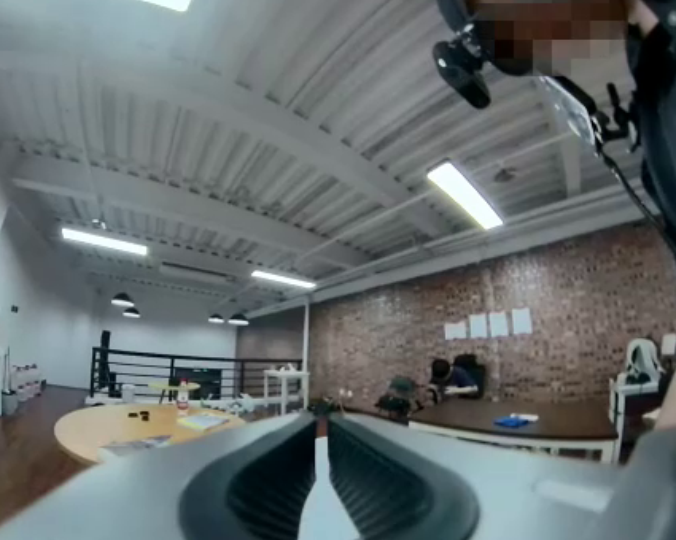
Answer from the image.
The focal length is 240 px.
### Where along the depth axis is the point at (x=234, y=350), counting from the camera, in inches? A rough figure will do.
about 182in

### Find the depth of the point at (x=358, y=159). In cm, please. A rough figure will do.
about 210cm

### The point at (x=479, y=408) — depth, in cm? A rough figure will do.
about 136cm

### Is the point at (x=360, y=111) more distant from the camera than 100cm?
yes

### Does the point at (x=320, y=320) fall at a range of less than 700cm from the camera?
yes

